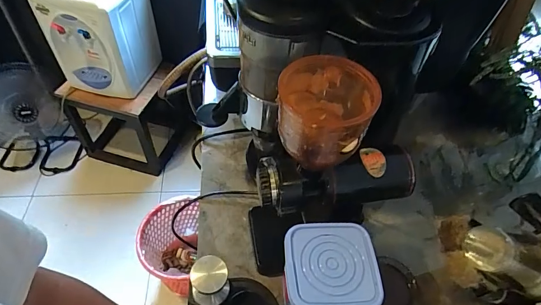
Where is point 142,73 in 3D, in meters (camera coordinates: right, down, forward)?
(-0.537, -0.332, 1.469)

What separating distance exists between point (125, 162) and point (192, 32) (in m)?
0.79

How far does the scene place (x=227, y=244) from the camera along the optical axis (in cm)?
61.2

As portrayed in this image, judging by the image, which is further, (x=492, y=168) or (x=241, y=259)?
(x=492, y=168)

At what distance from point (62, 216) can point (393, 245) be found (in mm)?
1462

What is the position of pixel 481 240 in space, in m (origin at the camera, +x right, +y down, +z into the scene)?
(0.282, 0.118, 0.467)

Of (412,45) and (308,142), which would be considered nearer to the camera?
(308,142)

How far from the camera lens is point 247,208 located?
658 mm

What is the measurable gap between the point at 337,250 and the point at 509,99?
1.854 ft

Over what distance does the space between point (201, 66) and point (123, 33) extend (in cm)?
54.6

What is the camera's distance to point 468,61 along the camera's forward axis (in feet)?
2.66

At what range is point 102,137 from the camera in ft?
6.04

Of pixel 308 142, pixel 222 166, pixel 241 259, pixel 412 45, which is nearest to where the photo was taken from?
pixel 308 142

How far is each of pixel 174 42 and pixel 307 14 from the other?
121.2 cm

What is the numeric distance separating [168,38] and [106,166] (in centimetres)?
74.5

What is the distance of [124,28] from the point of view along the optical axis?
127.4 centimetres

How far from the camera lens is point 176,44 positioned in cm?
149.8

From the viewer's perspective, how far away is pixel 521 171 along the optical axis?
68.9cm

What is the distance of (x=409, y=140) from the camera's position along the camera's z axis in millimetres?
851

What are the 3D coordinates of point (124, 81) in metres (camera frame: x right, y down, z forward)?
(-0.587, -0.287, 1.410)

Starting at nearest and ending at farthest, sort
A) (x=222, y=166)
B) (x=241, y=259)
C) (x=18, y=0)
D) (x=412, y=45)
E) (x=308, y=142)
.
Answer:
(x=308, y=142) < (x=412, y=45) < (x=241, y=259) < (x=222, y=166) < (x=18, y=0)

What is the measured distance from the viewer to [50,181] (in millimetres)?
1683

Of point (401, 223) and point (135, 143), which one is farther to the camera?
point (135, 143)
